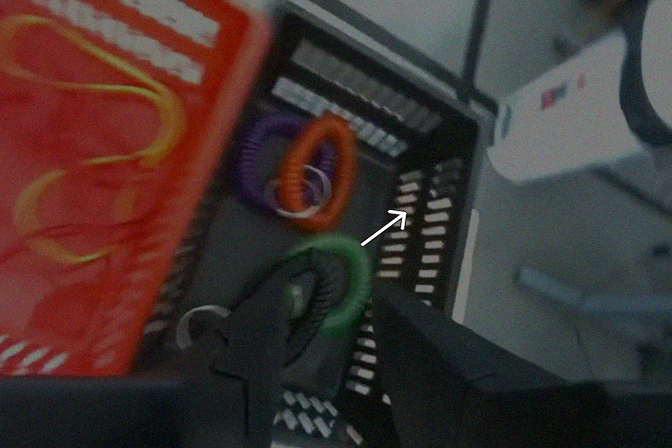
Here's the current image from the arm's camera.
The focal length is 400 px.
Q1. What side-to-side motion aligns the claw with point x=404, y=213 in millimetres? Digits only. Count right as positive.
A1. 43

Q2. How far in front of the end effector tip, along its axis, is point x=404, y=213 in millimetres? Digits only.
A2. 100

